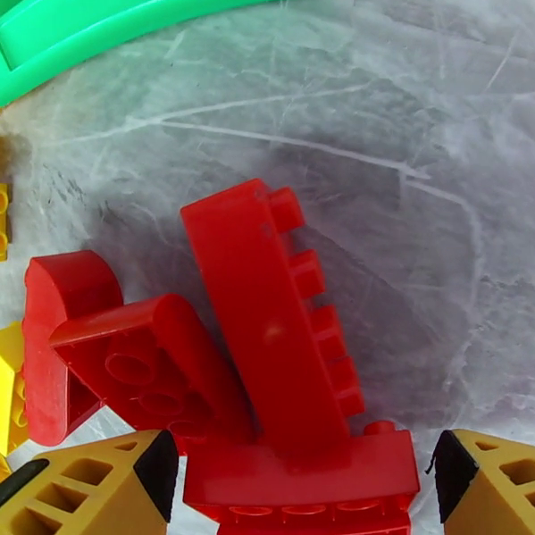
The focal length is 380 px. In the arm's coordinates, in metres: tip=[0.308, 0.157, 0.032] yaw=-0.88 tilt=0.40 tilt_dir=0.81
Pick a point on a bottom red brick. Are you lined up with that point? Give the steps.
Bottom red brick: pixel (239, 483)
Going straight down, the gripper lands at: (310, 453)
Offset right in the picture: about -0.019 m
Offset up in the picture: about -0.010 m
Picture right, in the arm's axes = (cos(yaw), sin(yaw)) = (cos(-0.88), sin(-0.88)) = (0.637, -0.771)
Picture up, in the arm's axes = (-sin(yaw), cos(yaw)) = (0.771, 0.637)
Move = offset right * picture right + offset up * picture up = -0.019 * (0.637, -0.771) + (-0.010) * (0.771, 0.637) = (-0.020, 0.008) m
New position = tip + move = (0.308, 0.157) + (-0.020, 0.008) = (0.288, 0.165) m
Length of the move = sqrt((-0.020)^2 + 0.008^2) = 0.022 m
Lined up (within 0.02 m)? 0.022 >= 0.02, so no
